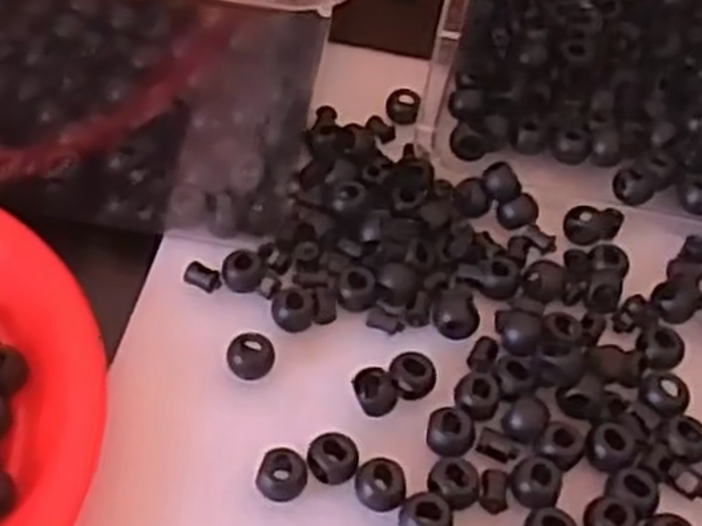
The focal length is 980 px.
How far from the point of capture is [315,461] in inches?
13.44

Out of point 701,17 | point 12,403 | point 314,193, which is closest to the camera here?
point 12,403

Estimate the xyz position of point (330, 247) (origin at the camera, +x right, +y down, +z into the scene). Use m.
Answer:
(-0.009, -0.006, 0.408)

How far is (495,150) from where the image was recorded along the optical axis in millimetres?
444

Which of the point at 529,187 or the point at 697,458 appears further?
the point at 529,187

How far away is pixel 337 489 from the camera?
34.1cm

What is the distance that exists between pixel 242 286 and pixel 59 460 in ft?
0.334

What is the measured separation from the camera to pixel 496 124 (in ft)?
1.464

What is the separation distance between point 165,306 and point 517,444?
14.3 centimetres

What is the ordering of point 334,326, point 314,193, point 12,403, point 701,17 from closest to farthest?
point 12,403, point 334,326, point 314,193, point 701,17

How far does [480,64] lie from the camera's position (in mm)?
474

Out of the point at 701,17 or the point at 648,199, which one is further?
the point at 701,17

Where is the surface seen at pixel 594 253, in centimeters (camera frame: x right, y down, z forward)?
(10.2, -0.4, 42.1)

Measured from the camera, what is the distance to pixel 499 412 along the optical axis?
0.369 m

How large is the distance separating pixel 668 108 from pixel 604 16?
0.067 m

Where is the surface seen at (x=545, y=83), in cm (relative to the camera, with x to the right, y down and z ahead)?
(9.3, -8.6, 47.5)

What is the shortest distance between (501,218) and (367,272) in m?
0.075

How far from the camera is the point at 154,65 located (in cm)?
42.6

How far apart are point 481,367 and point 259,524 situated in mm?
103

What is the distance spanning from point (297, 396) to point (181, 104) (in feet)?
0.467

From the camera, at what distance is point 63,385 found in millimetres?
346

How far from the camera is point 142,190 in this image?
403mm

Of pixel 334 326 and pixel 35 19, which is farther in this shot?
pixel 35 19
